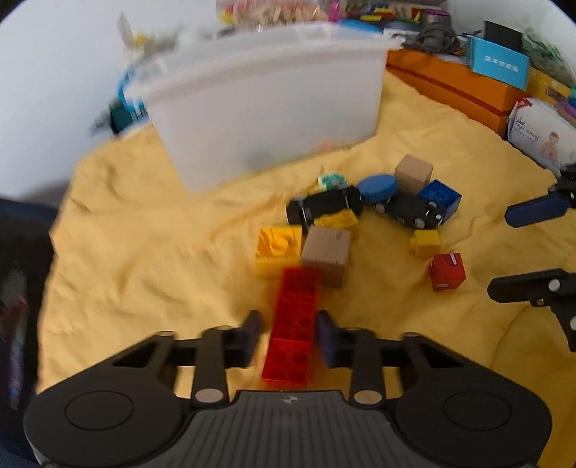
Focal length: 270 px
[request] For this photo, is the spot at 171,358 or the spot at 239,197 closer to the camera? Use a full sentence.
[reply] Between the spot at 171,358 and the spot at 239,197, the one closer to the camera is the spot at 171,358.
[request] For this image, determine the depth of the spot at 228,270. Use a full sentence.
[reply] From the lens, the spot at 228,270 is about 190 millimeters away.
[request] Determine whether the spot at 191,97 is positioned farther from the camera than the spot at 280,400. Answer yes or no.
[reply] yes
